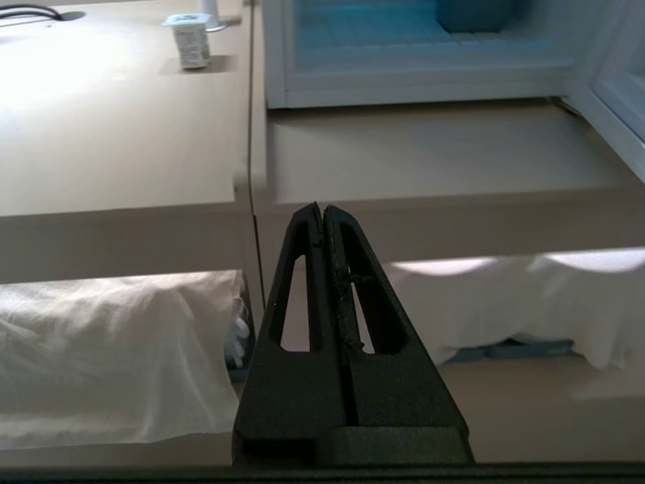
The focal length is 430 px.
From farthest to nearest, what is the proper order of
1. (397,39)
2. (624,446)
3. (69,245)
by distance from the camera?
1. (624,446)
2. (397,39)
3. (69,245)

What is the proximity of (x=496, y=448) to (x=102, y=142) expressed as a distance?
954mm

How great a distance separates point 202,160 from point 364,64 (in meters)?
0.21

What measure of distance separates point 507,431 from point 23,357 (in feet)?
2.95

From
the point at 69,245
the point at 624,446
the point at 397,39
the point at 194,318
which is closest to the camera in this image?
the point at 69,245

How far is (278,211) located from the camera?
1.344ft

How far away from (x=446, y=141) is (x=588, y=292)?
0.41 metres

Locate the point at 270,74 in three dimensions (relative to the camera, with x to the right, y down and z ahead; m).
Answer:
(-0.058, -0.181, 0.473)

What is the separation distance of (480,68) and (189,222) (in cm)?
36.0

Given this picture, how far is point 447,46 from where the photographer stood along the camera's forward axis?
1.749 ft

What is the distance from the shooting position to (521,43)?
21.27 inches

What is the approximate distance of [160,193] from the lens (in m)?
0.41

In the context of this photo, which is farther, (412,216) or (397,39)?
(397,39)

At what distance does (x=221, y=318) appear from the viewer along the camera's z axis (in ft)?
2.35

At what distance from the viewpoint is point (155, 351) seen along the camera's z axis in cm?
69.9

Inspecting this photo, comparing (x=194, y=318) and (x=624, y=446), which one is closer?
(x=194, y=318)

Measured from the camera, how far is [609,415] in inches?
34.54

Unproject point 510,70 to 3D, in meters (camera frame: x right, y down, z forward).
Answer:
(0.207, -0.191, 0.505)

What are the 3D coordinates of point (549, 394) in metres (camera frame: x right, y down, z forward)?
(0.402, 0.272, 0.815)

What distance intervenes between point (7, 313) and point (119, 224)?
44.8 cm

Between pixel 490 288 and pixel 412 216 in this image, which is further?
pixel 490 288

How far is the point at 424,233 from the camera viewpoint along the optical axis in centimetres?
45.4

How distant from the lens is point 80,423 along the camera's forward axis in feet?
2.37
